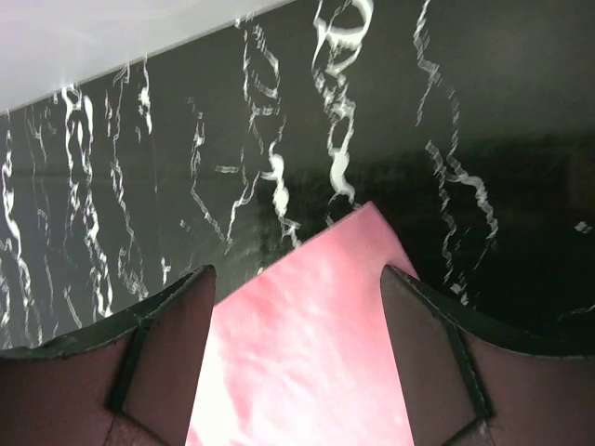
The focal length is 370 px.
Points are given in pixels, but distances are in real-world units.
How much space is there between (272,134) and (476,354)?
0.14 metres

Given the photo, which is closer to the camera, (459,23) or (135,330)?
(135,330)

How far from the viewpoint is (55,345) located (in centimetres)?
7.3

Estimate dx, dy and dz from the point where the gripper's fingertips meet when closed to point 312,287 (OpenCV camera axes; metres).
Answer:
(0.007, 0.009, 0.019)

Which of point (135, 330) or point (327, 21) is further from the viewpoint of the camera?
point (327, 21)

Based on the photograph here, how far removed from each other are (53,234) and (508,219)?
32.9cm

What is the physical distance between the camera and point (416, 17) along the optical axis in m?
0.14

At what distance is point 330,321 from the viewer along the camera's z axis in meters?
0.17

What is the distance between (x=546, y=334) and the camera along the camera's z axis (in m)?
0.12

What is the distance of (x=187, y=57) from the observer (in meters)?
0.20

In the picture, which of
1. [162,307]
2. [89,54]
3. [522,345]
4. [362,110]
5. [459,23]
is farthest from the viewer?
[89,54]

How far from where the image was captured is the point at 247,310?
0.19 metres

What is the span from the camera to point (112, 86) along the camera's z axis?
23.7 cm

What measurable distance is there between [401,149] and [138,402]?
122mm

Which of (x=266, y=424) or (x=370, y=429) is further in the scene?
(x=266, y=424)

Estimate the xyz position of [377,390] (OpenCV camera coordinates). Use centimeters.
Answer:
(3.4, 7.2, 16.0)

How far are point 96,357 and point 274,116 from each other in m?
0.14

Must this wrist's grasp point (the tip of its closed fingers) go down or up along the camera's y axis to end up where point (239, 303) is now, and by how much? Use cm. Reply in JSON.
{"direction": "down", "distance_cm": 2.0}

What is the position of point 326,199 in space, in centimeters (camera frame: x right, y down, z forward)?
(1.1, -1.2, 16.4)

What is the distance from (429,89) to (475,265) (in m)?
0.07

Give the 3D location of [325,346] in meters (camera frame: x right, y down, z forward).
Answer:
(0.011, 0.055, 0.169)

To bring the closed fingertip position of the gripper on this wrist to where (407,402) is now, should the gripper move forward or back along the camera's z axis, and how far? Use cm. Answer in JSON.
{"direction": "back", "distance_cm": 3.3}

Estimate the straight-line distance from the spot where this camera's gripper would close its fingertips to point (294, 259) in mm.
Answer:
23

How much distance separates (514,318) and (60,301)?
33.3 cm

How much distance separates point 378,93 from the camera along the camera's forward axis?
0.15 m

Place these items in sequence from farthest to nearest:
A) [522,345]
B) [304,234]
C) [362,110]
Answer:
[304,234]
[362,110]
[522,345]

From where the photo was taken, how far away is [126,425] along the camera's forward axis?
0.247ft
